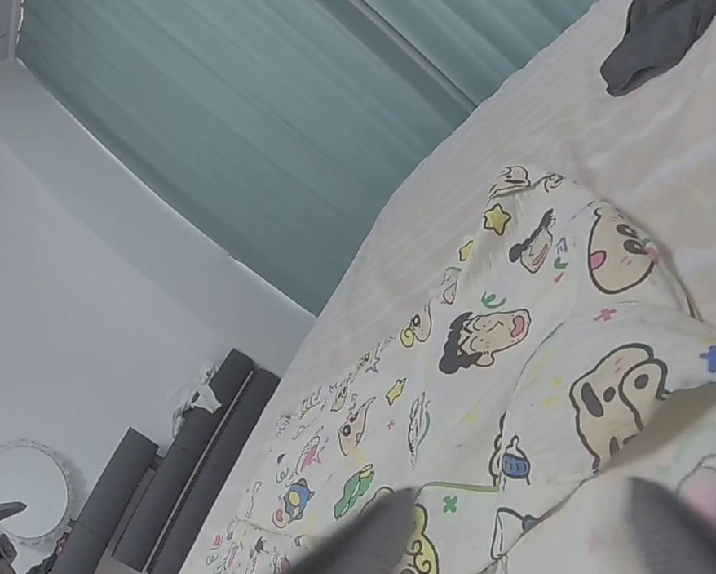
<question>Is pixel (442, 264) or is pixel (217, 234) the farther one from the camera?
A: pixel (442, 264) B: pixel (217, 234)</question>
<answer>B</answer>
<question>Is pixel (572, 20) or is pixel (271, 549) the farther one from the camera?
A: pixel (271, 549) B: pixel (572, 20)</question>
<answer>B</answer>
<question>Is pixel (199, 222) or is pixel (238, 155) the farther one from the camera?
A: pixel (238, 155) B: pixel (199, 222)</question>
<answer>B</answer>
